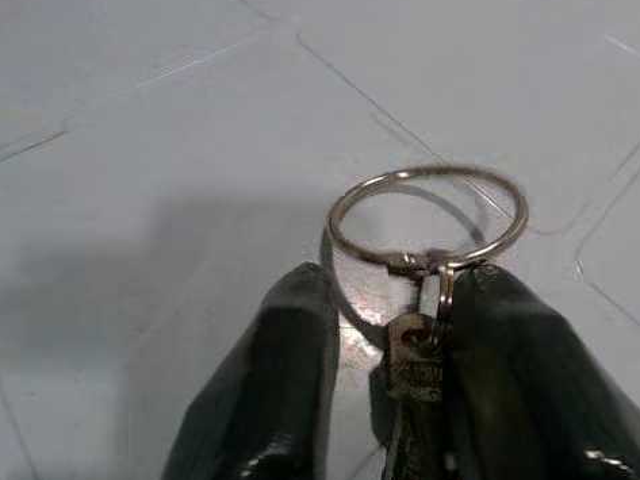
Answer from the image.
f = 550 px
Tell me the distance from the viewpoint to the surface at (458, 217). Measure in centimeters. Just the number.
12.9
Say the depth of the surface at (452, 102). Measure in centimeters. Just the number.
16.0
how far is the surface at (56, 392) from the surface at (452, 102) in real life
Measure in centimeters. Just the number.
12.5
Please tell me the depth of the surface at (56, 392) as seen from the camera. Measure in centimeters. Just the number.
9.8
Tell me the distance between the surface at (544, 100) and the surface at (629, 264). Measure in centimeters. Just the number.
6.3
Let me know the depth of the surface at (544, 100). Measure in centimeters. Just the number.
16.5
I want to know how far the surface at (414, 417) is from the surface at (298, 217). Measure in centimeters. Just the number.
5.4
